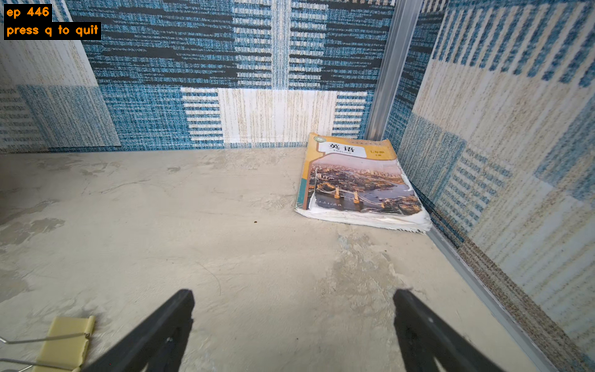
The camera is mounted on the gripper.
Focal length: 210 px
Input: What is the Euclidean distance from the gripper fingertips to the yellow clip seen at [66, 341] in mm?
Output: 206 mm
